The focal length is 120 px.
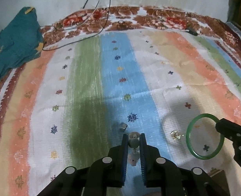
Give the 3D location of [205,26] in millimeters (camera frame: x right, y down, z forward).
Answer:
(600, -551, 601)

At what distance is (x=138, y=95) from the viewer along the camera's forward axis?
0.290 meters

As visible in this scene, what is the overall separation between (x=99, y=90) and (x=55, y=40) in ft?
1.631

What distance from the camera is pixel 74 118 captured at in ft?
0.852

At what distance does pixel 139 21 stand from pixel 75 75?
513 mm

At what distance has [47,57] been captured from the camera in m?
0.441

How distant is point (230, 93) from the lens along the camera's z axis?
0.280 metres

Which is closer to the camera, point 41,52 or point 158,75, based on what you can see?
point 158,75

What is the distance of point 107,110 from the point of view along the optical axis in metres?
0.272

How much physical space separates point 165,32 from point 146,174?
2.111 ft

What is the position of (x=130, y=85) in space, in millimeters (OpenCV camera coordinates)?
(25, -33, 311)

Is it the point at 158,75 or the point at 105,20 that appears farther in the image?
the point at 105,20

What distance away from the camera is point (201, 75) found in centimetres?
32.5

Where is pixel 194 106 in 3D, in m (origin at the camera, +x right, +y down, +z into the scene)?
(0.184, 0.018, 0.258)

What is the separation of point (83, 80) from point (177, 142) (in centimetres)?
29.1

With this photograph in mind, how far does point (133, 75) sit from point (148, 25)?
1.447ft

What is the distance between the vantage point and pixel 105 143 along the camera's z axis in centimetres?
22.4

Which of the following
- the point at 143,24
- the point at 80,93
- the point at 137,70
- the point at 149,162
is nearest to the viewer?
the point at 149,162

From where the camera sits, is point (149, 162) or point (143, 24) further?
point (143, 24)

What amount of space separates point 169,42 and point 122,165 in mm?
530

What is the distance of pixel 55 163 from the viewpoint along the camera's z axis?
0.194 metres

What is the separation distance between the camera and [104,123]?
251 mm

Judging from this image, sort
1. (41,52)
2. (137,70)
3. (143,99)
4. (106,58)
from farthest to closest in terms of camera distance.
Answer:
1. (41,52)
2. (106,58)
3. (137,70)
4. (143,99)
